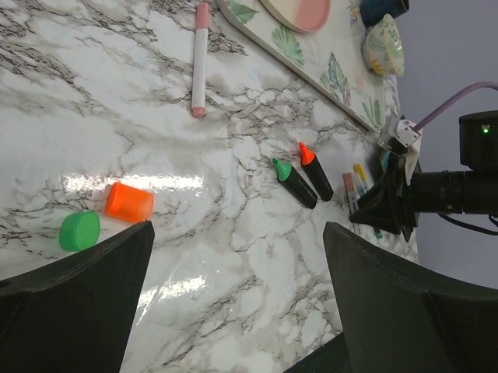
1. How far should the jaws open to grab the orange cap at (130, 205) (mm)? Tell me briefly.
About 32 mm across.
2. Which lies at a shorter distance from the camera: the pink pen or the green cap at (80, 228)? Tell me briefly.
The green cap is nearer the lens.
